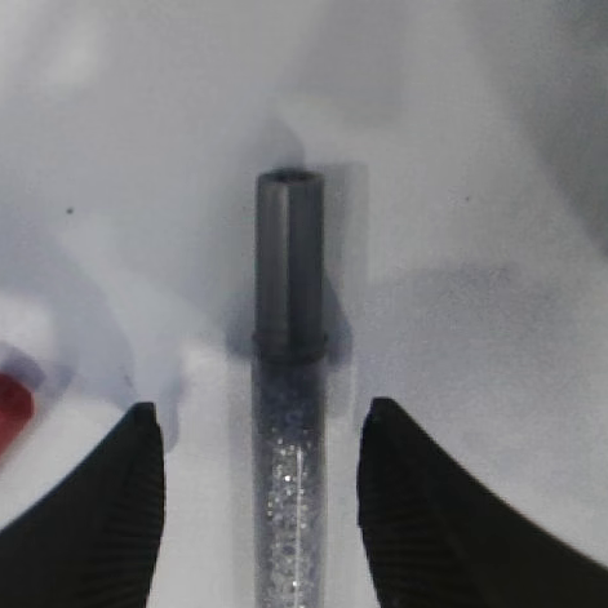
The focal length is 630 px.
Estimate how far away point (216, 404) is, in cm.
12.7
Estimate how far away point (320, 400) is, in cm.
11.8
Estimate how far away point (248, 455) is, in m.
0.131
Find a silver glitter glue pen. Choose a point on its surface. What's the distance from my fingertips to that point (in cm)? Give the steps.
Where the fingertips would meet: pixel (258, 417), depth ≈ 12.1 cm
Silver glitter glue pen: pixel (289, 367), depth ≈ 11.2 cm
Ahead = object depth - fingertip depth = 11.2 - 12.1 = -0.9 cm
Right of the fingertips ≈ 0.6 cm
Down from the fingertips ≈ -1.1 cm
Total distance = √(ahead² + right² + down²) = √((-0.9)² + 0.6² + (-1.1)²) = 1.5 cm
